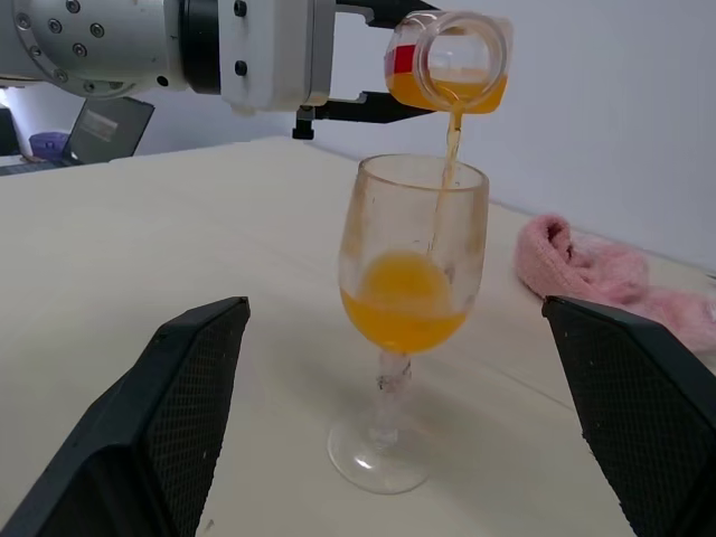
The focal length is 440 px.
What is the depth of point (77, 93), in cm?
21.2
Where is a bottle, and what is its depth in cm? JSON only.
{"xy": [449, 56], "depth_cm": 19.0}
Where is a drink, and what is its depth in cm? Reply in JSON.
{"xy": [398, 308], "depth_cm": 19.7}
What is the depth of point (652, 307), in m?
0.392
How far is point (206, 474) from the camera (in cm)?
7.4
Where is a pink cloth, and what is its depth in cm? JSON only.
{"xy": [590, 269], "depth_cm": 41.8}
